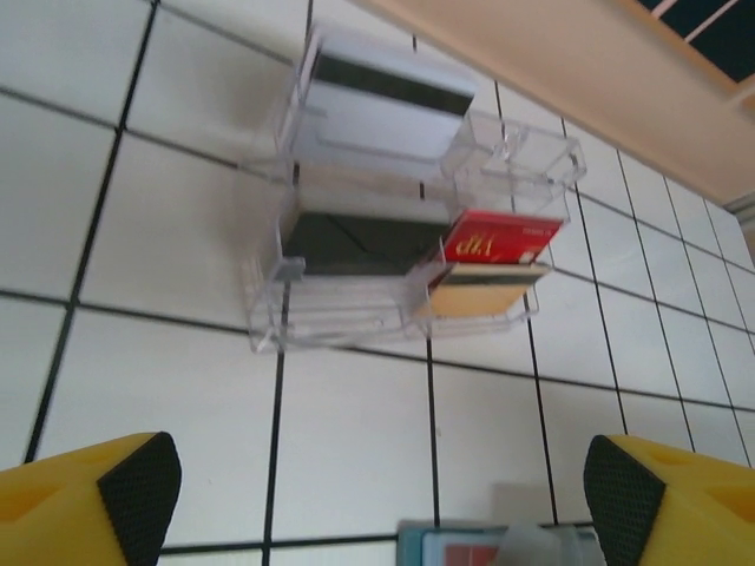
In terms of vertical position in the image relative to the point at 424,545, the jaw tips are further up.
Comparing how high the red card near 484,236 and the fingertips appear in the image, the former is higher.
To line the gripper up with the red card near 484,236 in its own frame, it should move 6 cm right and 2 cm down.
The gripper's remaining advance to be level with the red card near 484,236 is 19 cm.
